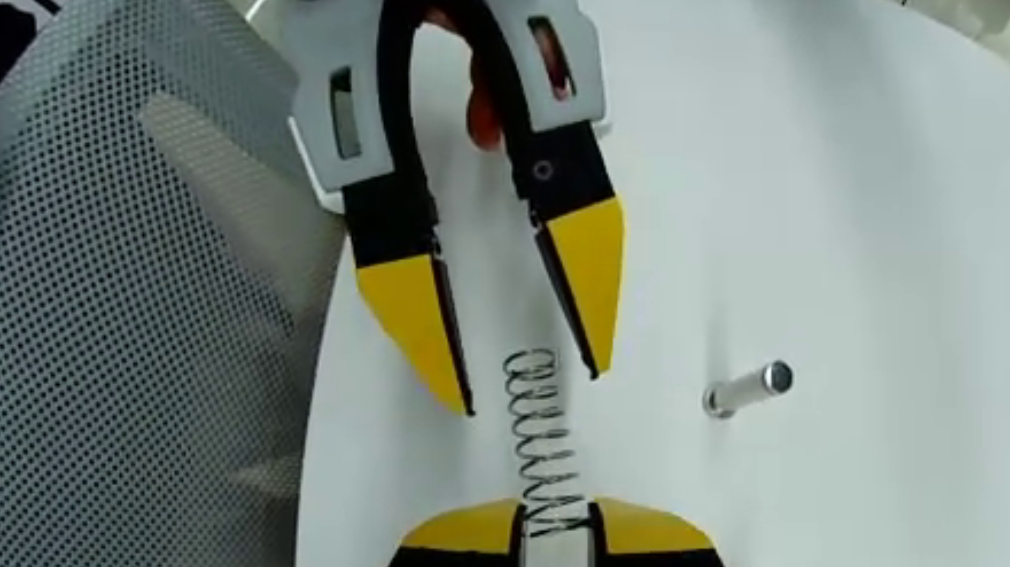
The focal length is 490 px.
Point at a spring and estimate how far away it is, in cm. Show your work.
Pixel: (545, 460)
Edge pixels: (514, 446), (568, 437)
Span in the image = sqrt((568 - 514)^2 + (446 - 437)^2) = 55 px
Actual span: about 2.3 cm
Depth = focal length * actual span / span in the image = 490 * 2.3 / 55 = 20.5 cm
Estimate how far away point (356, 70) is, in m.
0.113
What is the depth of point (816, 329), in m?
0.217
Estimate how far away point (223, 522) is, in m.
0.189
